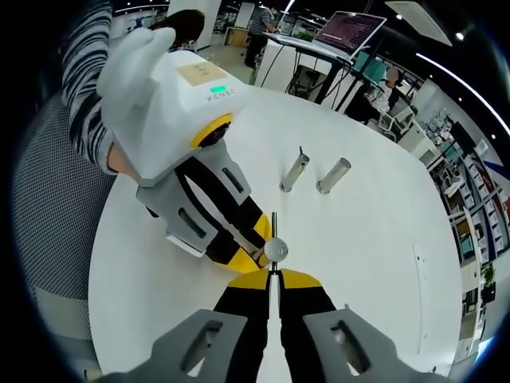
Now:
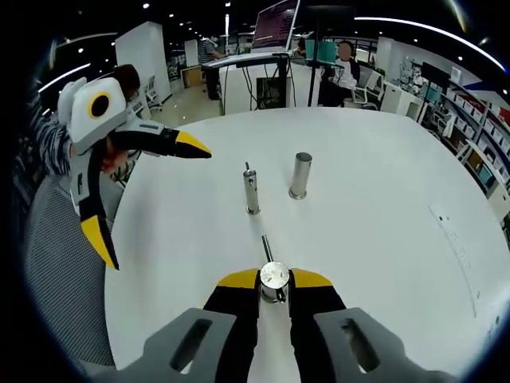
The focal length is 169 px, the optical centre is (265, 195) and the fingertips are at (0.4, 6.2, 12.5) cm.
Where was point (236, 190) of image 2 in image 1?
[271, 162]
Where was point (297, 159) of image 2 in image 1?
[340, 162]
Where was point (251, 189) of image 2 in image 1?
[297, 171]
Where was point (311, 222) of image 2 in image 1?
[328, 217]
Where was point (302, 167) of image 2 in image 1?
[340, 170]
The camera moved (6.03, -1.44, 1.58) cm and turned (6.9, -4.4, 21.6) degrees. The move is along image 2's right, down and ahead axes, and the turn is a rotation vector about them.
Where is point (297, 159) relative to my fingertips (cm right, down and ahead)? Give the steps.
Same point in image 1: (340, 162)
Lens distortion: too large to triangulate
Estimated depth ≈ 18.9 cm
Right of the camera = (x − centre x) × depth / focal length = (297 − 265) × 18.9 / 169 = 3.6 cm
Down from the camera = (y − centre y) × depth / focal length = (159 − 195) × 18.9 / 169 = -4.0 cm
Offset = (right, down, depth) − fingertips = (3.6, -4.0, 18.9) − (0.4, 6.2, 12.5) = (3.2, -10.2, 6.4) cm
Between the fingers? no
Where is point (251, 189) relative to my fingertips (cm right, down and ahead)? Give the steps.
Same point in image 1: (297, 171)
Lens distortion: small
Corrected for the turn = (297, 171) rotated by (-6.9, 4.4, -21.6) degrees = (302, 178)
Parallax in x = 302 − 251 = 51 px
Pixels from centre = 302 − 265 = 37 px
Depth = (focal length × move right − pixels from centre × move ahead) / parallax = (169 × 6.03 − 37 × 1.58) / 51 = (1019.07 − 58.46) / 51 = 960.61 / 51 = 18.8 cm
Right of the camera = (x − centre x) × depth / focal length = (251 − 265) × 18.8 / 169 = -1.6 cm
Down from the camera = (y − centre y) × depth / focal length = (189 − 195) × 18.8 / 169 = -0.7 cm
Offset = (right, down, depth) − fingertips = (-1.6, -0.7, 18.8) − (0.4, 6.2, 12.5) = (-2.0, -6.9, 6.3) cm
Between the fingers? no
